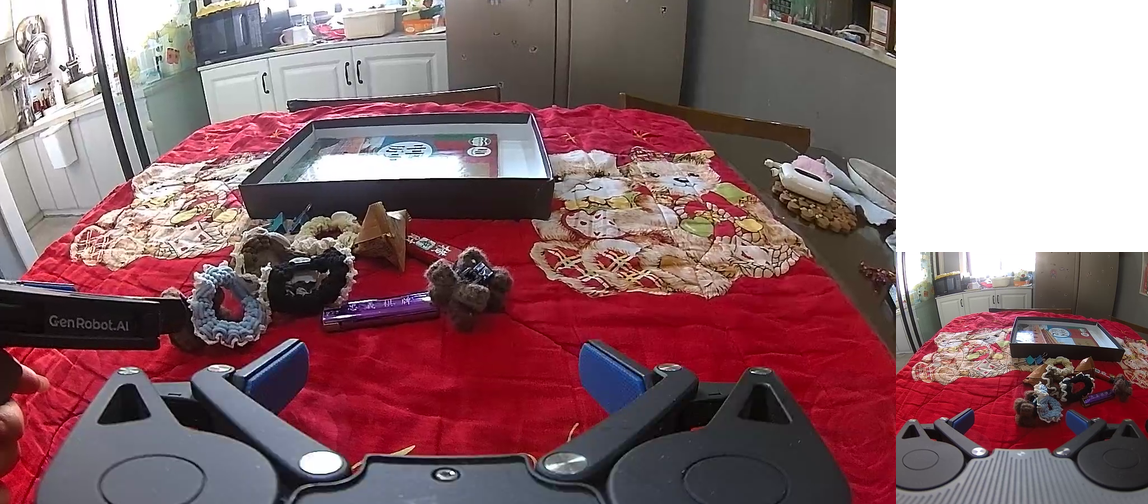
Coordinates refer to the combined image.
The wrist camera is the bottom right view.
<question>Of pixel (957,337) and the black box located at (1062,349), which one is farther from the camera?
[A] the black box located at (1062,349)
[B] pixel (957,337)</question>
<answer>[B] pixel (957,337)</answer>
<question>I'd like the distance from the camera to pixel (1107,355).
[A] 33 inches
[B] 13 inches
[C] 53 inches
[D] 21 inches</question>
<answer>[B] 13 inches</answer>
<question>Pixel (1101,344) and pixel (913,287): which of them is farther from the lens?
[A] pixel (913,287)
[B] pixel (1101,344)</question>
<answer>[A] pixel (913,287)</answer>
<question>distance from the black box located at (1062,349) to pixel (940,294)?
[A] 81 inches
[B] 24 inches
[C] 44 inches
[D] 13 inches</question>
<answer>[A] 81 inches</answer>
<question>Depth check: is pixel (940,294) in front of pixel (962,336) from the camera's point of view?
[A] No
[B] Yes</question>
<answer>[A] No</answer>
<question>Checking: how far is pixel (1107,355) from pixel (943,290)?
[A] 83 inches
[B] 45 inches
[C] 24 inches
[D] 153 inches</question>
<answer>[A] 83 inches</answer>
